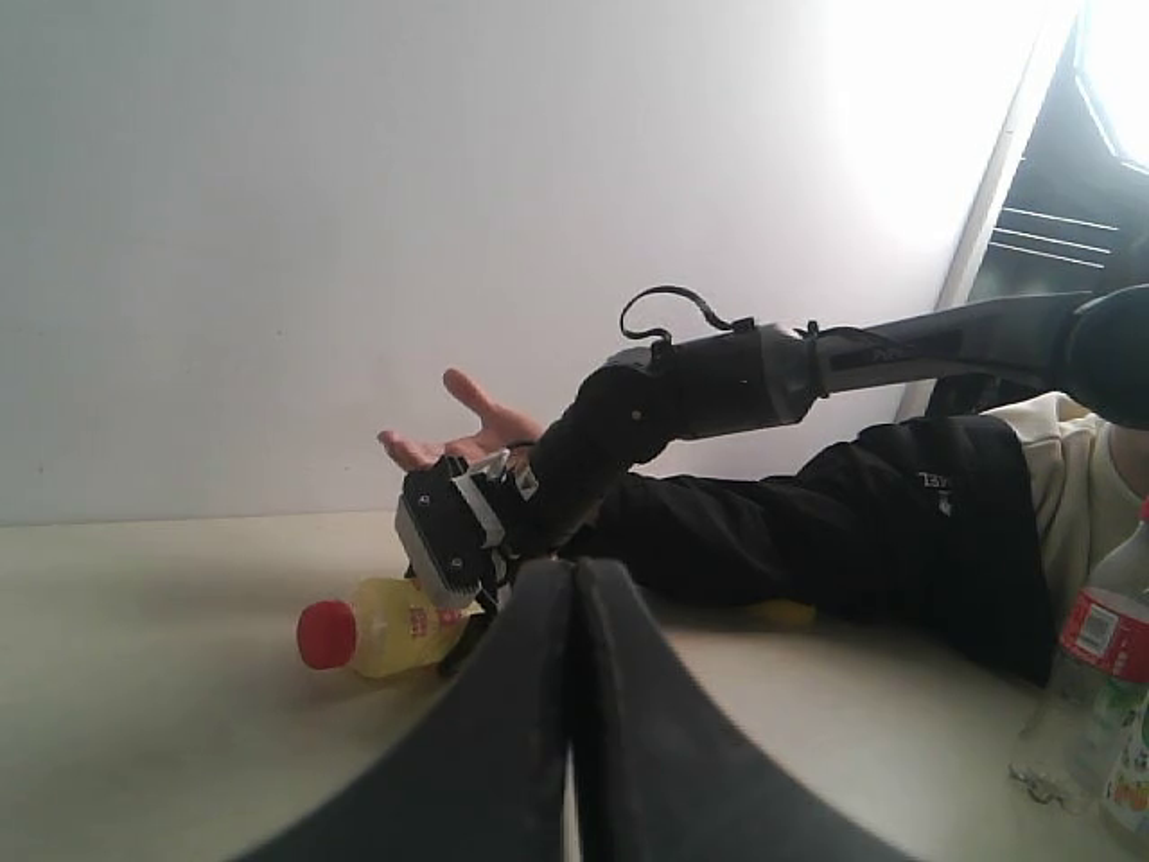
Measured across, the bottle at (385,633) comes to 6 centimetres.
